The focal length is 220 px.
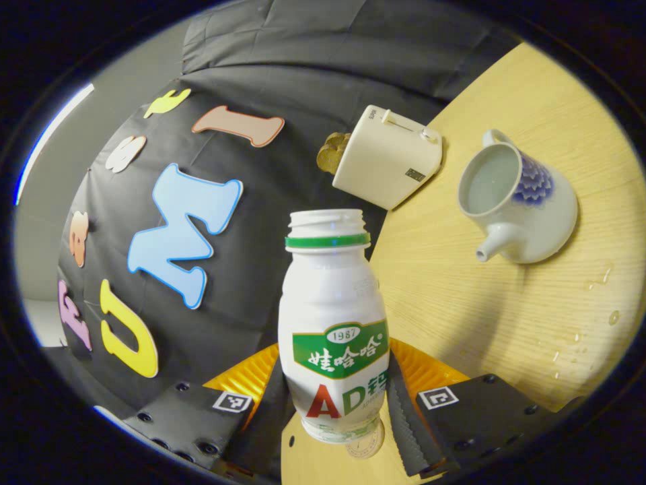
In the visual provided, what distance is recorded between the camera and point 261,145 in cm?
49.1

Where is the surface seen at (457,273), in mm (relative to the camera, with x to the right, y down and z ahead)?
(149, 38, 204)

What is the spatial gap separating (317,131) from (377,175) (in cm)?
28.4

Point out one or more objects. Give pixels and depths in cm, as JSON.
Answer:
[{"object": "printed label", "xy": [340, 350], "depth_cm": 7.7}, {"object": "bottle", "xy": [334, 316], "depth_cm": 7.9}]

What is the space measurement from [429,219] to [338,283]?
0.289 m

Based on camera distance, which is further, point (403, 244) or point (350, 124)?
point (350, 124)

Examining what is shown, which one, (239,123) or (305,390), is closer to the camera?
(305,390)

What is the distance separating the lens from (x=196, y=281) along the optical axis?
46.2 cm

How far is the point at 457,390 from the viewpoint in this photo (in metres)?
0.053

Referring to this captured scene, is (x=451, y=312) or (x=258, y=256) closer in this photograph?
(x=451, y=312)

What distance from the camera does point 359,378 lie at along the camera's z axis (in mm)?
80

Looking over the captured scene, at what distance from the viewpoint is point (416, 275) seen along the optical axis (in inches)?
11.47

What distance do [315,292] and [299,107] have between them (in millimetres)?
643

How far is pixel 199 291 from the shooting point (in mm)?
461

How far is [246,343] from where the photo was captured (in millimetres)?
464

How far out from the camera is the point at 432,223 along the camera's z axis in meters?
0.303

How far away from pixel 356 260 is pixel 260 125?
1.904 feet

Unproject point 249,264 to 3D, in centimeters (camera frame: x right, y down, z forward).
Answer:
(-17.2, 5.8, 48.3)
